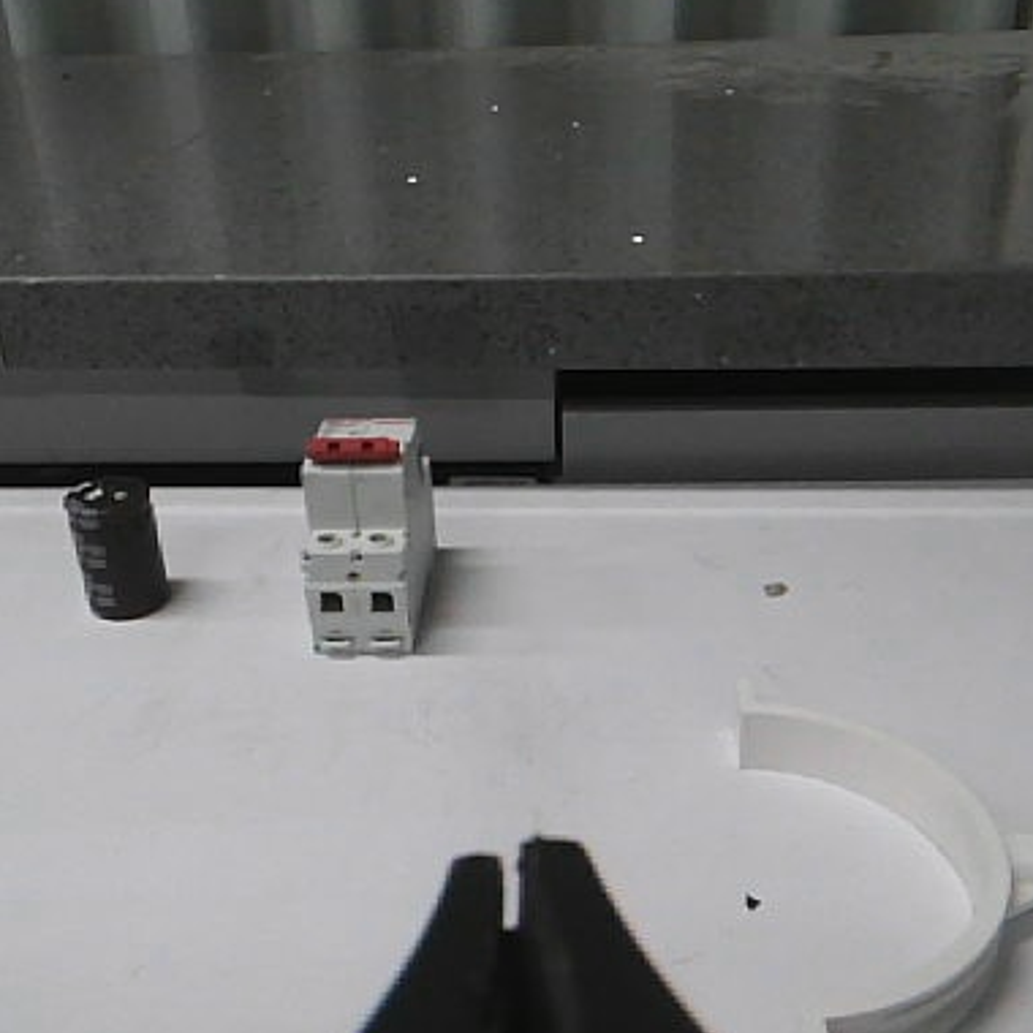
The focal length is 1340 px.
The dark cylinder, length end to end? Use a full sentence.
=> Lengthwise, the dark cylinder comes in at around 5.2 cm.
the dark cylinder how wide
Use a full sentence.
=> Width-wise, the dark cylinder comes in at 2.7 cm.
